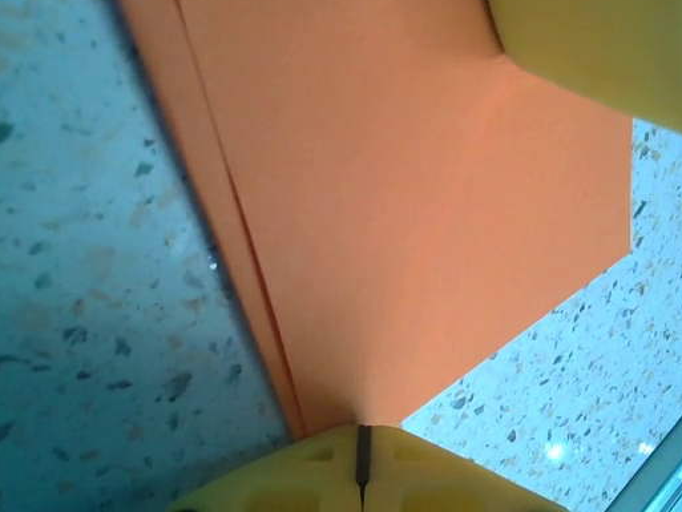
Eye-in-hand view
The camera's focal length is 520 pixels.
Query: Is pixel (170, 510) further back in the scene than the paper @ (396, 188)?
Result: no
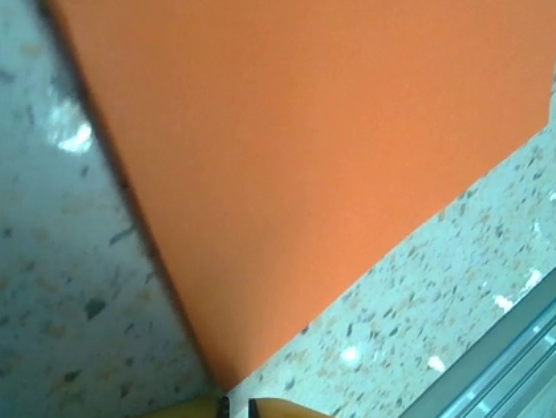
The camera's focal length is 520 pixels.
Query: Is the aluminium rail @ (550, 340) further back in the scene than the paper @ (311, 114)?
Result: yes
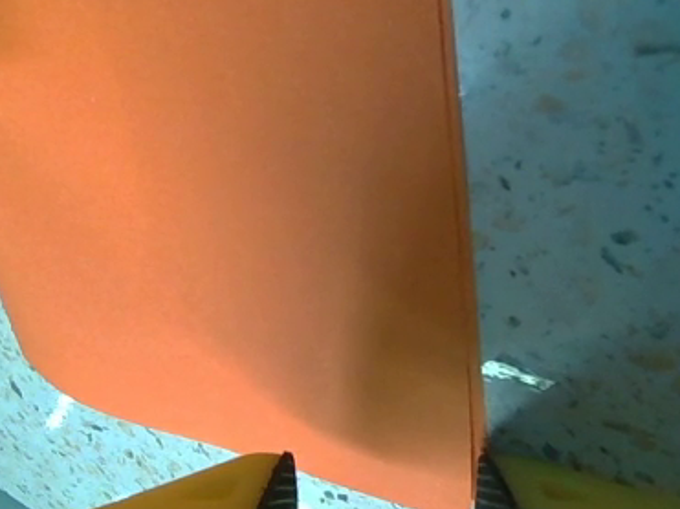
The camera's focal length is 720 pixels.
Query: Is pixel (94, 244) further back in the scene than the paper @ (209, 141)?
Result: yes
